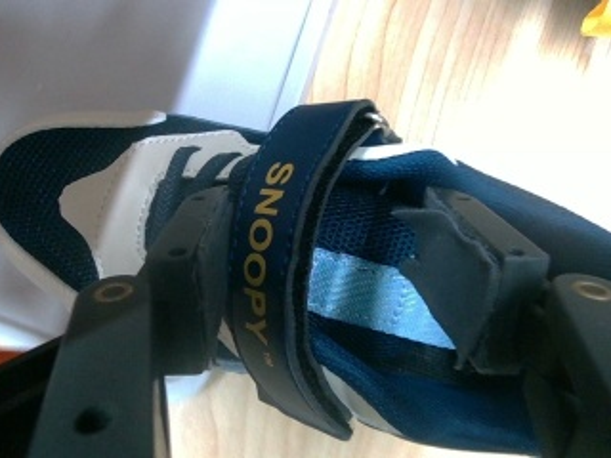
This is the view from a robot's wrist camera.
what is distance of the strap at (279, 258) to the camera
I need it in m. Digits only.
0.092

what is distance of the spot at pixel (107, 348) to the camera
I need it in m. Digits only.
0.061

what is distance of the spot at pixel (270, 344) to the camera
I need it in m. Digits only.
0.096

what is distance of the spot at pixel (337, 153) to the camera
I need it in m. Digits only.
0.098

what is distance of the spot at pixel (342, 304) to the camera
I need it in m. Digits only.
0.120

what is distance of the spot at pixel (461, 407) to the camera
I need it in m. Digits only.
0.098

